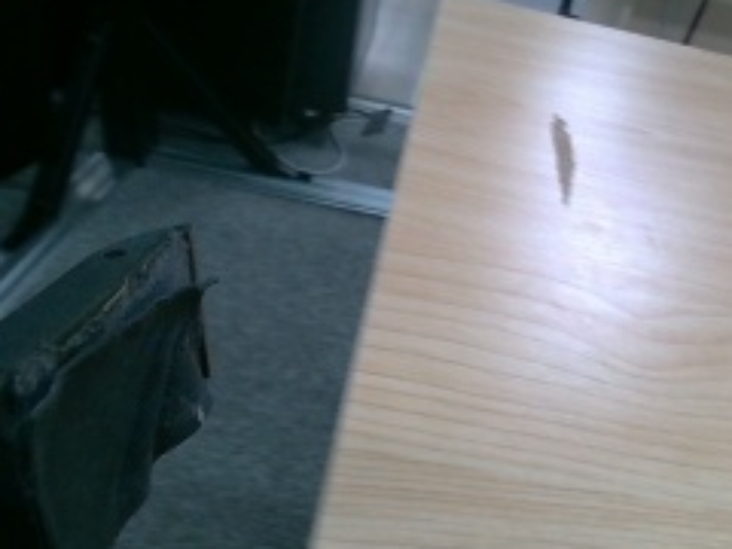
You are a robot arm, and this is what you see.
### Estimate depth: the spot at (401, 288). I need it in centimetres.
21.4 cm

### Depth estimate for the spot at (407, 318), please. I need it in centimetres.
20.3 cm

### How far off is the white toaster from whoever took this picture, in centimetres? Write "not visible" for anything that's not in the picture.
not visible

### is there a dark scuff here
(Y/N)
Y

